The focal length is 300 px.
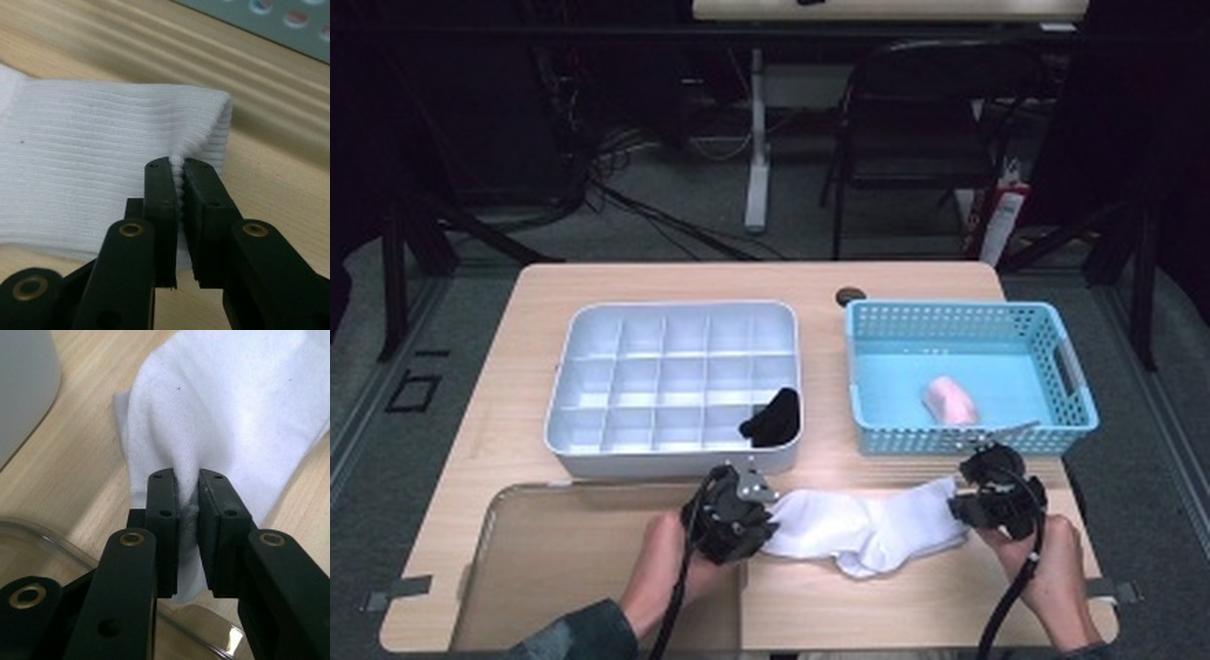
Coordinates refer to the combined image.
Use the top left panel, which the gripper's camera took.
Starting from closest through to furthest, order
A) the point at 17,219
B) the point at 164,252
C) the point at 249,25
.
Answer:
the point at 164,252 < the point at 17,219 < the point at 249,25

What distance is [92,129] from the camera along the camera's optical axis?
0.119 m

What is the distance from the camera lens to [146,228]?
0.071 m

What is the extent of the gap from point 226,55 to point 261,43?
0.059 feet

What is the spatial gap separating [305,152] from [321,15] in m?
0.055

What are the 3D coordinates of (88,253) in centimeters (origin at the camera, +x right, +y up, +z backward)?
(-3.0, -3.5, -11.6)

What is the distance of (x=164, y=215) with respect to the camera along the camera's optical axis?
0.252 ft

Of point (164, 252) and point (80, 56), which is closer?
point (164, 252)

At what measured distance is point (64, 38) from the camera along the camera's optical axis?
145 mm

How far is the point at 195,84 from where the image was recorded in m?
0.141

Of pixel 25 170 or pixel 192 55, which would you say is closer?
pixel 25 170

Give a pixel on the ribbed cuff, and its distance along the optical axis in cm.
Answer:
[107,165], 11.6 cm

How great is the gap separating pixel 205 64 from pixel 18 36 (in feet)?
0.309

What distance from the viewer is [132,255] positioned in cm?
6.3

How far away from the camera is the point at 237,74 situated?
0.464ft

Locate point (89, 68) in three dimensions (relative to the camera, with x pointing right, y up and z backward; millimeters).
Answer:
(-36, 47, -143)

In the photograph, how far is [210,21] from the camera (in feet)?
0.474

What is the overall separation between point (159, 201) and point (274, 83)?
0.306ft
